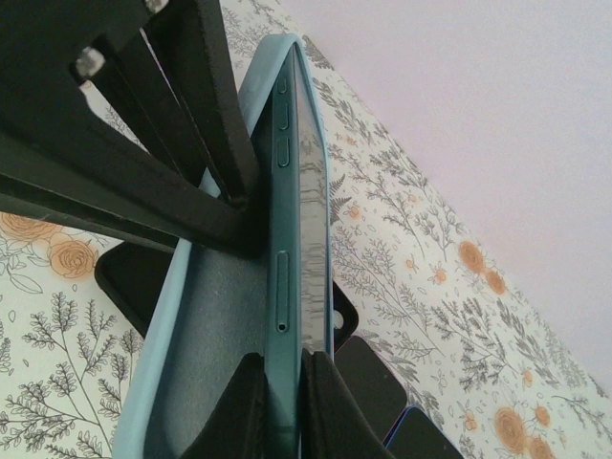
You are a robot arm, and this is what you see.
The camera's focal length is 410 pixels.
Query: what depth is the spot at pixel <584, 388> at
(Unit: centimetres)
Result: 47.6 cm
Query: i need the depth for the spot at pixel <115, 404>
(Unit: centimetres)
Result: 23.9 cm
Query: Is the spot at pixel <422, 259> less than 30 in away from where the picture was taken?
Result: Yes
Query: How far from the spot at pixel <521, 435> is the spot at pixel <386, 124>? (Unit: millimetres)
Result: 360 mm
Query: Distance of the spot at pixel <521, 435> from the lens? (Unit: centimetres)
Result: 39.5 cm
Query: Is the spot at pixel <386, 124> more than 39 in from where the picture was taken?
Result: No
